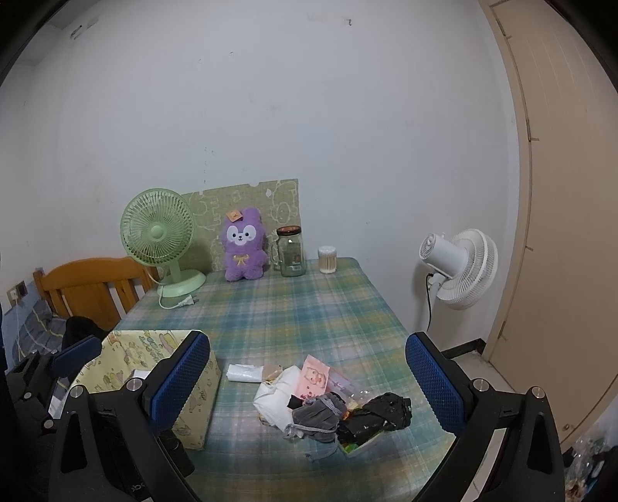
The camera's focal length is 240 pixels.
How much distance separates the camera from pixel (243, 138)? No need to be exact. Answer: 65 cm
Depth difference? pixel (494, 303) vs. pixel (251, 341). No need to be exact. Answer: 56 cm
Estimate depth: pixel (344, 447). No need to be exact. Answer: 21 cm
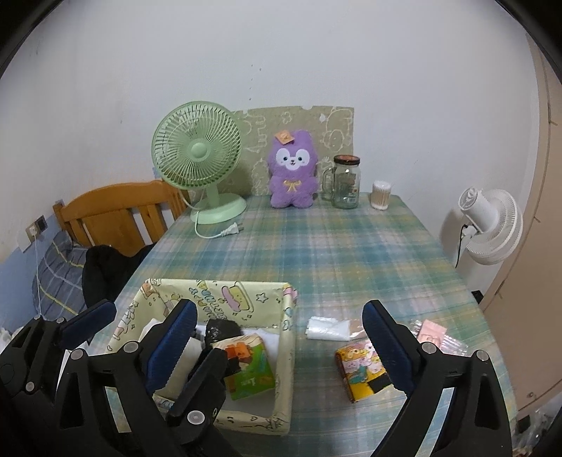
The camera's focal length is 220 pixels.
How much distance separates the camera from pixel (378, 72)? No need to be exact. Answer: 44 cm
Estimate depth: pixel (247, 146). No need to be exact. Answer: 61 cm
